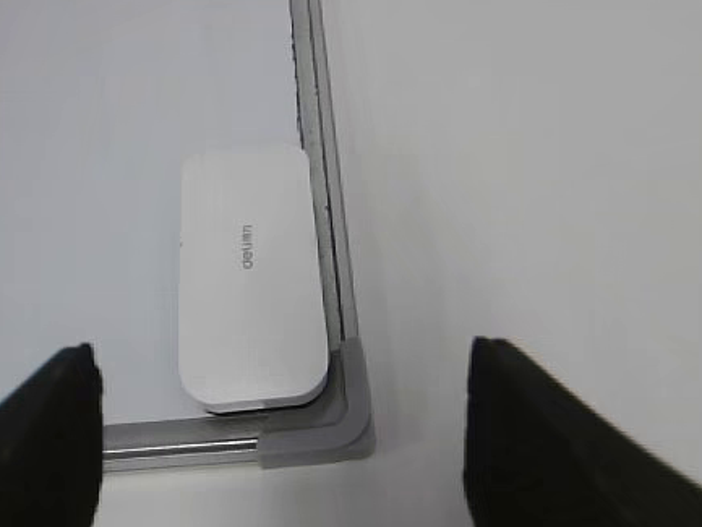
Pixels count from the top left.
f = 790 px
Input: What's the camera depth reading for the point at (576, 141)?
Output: Roughly 0.426 metres from the viewpoint.
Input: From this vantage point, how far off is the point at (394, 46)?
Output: It's 0.469 metres away.
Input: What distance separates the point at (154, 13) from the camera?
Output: It's roughly 0.483 metres from the lens.
